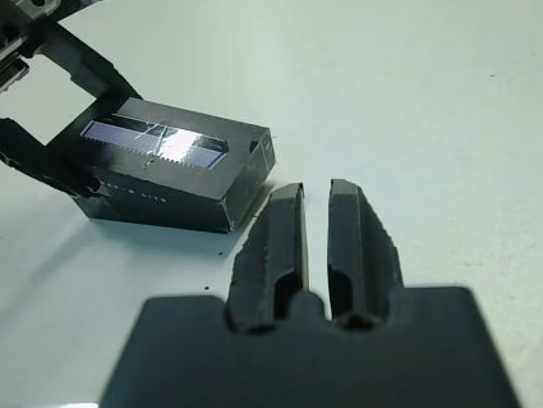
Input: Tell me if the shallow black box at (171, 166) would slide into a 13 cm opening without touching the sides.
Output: yes
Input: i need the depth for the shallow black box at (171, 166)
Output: approximately 20.1 cm
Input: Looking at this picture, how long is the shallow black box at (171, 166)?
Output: approximately 11.9 cm
